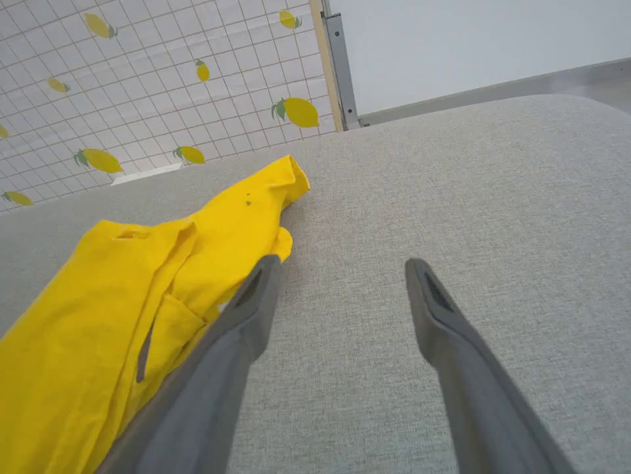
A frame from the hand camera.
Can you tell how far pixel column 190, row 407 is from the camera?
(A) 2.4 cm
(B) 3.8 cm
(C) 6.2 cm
(C)
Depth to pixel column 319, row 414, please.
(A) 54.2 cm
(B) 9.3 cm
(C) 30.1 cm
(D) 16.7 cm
(D)
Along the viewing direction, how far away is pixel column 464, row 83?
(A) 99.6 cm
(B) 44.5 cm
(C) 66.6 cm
(A)
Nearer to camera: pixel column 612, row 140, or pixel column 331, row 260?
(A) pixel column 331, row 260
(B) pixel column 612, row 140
(A)
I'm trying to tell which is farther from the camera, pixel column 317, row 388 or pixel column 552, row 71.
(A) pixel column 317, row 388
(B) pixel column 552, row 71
(B)
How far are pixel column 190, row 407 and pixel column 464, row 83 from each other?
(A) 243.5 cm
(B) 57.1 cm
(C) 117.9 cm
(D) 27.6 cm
(C)
